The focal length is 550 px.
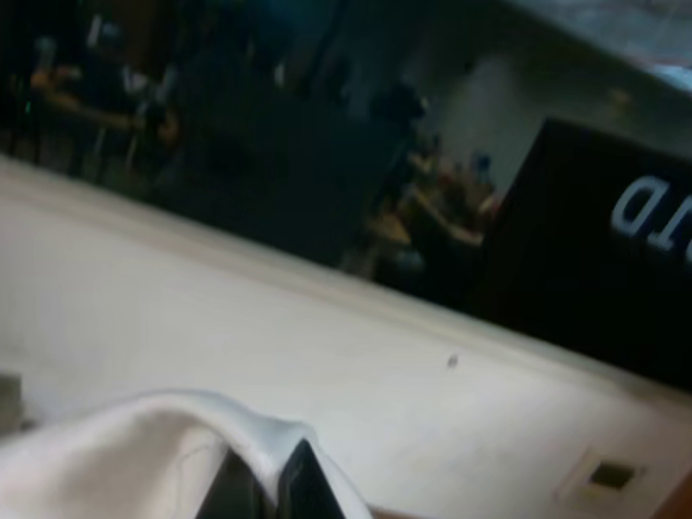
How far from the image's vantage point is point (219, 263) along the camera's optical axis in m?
0.755

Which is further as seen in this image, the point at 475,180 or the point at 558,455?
the point at 558,455

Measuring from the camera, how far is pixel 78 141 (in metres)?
0.659

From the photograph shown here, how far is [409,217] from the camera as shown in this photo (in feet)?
2.556

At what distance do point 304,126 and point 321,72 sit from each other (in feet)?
0.224

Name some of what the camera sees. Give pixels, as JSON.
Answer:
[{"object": "white fabric", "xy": [72, 492]}]

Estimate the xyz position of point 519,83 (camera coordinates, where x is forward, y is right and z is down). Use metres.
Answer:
(0.724, 0.214, -0.219)

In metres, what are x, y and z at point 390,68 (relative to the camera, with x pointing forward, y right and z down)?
(0.689, 0.052, -0.233)

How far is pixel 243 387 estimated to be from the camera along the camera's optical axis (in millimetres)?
847

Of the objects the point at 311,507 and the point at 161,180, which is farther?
the point at 161,180

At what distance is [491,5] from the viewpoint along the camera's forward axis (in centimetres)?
67.9

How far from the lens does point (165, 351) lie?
0.797 meters

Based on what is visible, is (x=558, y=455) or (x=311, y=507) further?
(x=558, y=455)

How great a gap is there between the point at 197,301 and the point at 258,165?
21.6 centimetres

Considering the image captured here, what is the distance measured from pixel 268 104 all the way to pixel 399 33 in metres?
0.176

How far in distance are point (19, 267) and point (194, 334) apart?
259mm

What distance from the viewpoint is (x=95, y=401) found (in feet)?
2.655

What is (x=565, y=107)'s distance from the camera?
2.449 feet
